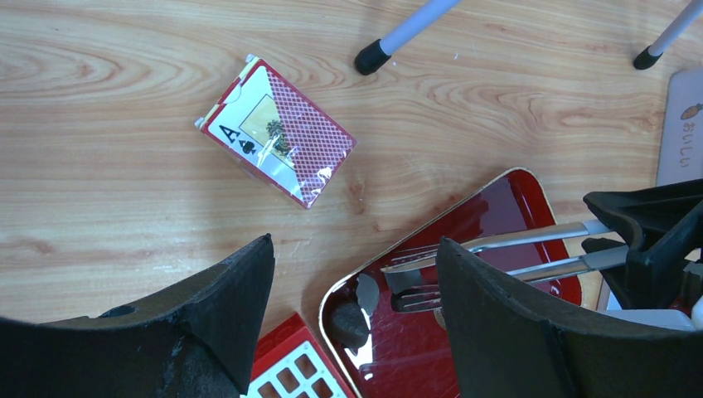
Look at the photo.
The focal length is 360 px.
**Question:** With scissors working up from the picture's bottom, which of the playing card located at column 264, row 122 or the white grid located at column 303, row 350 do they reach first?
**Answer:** The white grid

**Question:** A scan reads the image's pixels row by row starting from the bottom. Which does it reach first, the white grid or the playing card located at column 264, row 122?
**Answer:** The white grid

